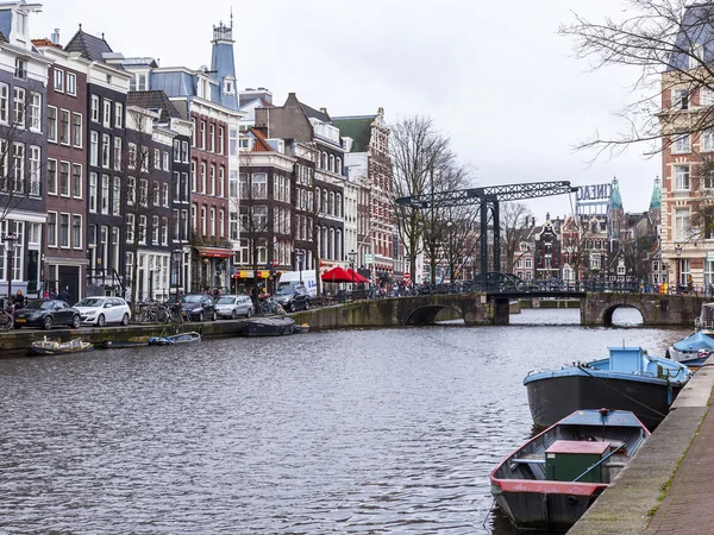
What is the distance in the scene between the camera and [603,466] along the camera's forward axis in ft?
47.3

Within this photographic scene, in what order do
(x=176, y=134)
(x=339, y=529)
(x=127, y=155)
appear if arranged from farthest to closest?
1. (x=176, y=134)
2. (x=127, y=155)
3. (x=339, y=529)

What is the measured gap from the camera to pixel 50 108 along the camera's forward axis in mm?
61531

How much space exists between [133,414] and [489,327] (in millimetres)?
55024

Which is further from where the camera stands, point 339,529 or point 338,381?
point 338,381

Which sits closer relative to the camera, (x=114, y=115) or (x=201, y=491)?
(x=201, y=491)

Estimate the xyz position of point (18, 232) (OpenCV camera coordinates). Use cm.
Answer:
(-1644, -170, 5709)

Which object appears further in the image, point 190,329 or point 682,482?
point 190,329

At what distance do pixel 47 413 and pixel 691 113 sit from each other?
48.8ft

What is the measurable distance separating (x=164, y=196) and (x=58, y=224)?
48.9 ft

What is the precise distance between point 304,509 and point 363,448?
544cm

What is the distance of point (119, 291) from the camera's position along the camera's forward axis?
69.0m

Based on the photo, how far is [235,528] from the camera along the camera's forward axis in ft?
47.6

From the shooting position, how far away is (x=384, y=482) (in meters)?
17.7

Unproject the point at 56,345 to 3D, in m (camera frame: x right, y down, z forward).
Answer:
(-10.95, 2.84, 42.84)

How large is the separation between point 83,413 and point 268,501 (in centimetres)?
1087

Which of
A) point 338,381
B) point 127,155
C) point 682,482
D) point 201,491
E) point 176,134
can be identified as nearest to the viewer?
point 682,482

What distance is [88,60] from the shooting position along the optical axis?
65438 millimetres

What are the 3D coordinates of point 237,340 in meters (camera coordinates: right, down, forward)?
(-5.82, 3.56, 57.22)

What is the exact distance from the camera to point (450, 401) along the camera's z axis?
96.1 ft

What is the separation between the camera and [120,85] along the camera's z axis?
69.6 meters

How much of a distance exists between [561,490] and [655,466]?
1.09 metres

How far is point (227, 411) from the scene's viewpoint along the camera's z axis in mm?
26906
